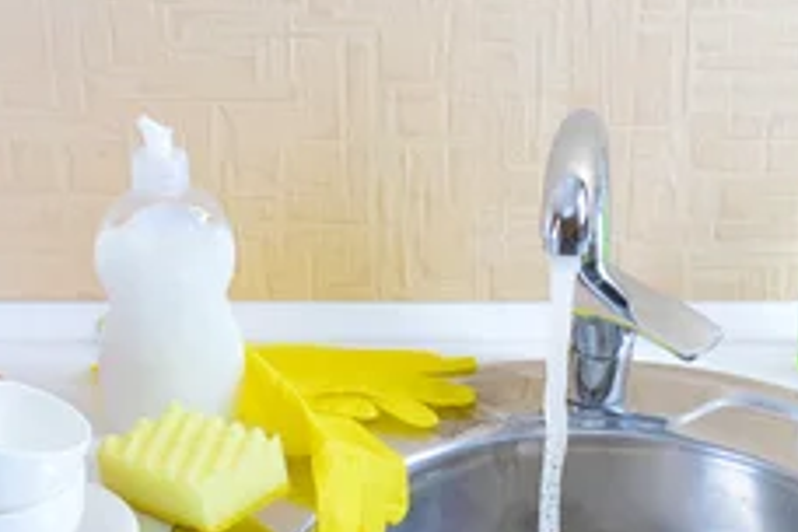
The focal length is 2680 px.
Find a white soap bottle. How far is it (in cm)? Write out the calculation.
Position in the image: (166, 292)
Edge pixels: (162, 127), (166, 407)
Size in pixels = √((166 - 162)² + (407 - 127)²) = 280 px
Real size ≈ 16.8 cm
Distance = focal length · real size / size in pixels = 2680 · 16.8 / 280 = 160.8 cm
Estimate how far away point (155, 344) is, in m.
1.614
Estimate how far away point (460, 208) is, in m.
1.773
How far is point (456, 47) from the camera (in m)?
1.732
